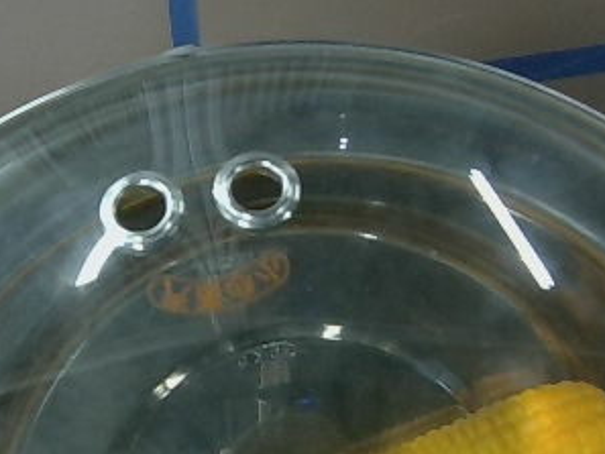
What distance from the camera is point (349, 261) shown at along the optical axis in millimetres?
258

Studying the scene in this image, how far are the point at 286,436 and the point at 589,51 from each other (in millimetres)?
173

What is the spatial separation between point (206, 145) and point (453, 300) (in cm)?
8.3

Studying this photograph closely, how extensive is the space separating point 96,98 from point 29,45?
0.459 ft

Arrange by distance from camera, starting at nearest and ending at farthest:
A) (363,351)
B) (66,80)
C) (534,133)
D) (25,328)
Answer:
(534,133), (25,328), (363,351), (66,80)

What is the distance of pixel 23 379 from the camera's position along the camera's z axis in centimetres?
24.5

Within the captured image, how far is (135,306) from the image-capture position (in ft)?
0.843

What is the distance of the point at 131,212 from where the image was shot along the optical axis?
233 millimetres

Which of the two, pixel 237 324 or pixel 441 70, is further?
pixel 237 324

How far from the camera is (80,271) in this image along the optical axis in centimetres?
24.0

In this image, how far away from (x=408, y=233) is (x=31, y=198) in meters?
0.096

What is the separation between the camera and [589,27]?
13.47 inches

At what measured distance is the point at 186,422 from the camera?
28.2 cm

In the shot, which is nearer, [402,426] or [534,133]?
[534,133]

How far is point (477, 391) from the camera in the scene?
27.5cm

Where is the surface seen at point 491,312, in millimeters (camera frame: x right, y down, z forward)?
(51, 23, 259)

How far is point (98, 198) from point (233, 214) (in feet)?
0.114

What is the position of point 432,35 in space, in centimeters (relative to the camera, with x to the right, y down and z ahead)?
(4.6, -6.8, 34.2)

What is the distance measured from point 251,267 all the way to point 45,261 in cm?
5.7

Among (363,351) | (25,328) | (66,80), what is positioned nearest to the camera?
(25,328)

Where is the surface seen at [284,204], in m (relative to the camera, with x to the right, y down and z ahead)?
(-0.005, -0.006, 0.241)

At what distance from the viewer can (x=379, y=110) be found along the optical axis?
22.2cm
